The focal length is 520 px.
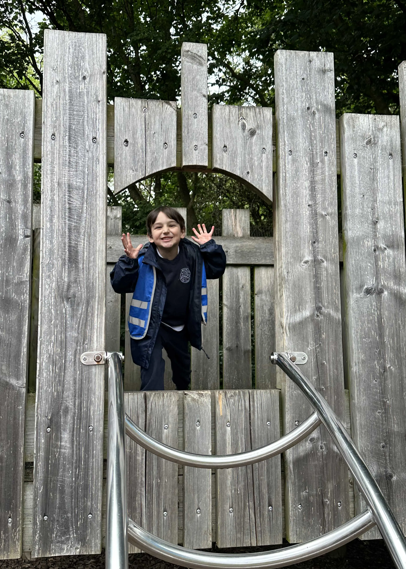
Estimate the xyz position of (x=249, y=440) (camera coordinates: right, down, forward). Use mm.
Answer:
(233, 782, 2615)

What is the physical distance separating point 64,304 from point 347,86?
5106 millimetres

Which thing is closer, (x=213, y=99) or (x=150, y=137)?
(x=150, y=137)

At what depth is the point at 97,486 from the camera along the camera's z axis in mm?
2468

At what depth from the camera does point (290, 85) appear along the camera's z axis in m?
2.89

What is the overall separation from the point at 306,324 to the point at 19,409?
1.50 meters

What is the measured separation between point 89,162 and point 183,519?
1837mm

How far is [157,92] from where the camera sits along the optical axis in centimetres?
812

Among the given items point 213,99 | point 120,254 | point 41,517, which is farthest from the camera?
point 213,99

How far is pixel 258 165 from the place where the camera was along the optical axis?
2826mm

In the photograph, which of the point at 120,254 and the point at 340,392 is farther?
the point at 120,254

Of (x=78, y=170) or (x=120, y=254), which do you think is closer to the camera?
(x=78, y=170)

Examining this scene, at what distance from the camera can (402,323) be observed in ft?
9.38

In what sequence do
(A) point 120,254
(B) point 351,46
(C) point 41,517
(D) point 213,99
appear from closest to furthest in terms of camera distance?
(C) point 41,517 → (A) point 120,254 → (B) point 351,46 → (D) point 213,99

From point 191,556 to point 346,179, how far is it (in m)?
2.19

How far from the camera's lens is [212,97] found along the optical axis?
808 cm

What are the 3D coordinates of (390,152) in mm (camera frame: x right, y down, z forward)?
(1060, -747, 2958)

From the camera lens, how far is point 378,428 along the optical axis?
2.73 metres

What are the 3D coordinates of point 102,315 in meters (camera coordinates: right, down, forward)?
(-0.50, 0.15, 2.60)

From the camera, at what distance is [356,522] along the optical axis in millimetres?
1373

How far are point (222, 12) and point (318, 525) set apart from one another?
27.6ft

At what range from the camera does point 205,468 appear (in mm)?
2325

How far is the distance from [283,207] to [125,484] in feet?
6.33
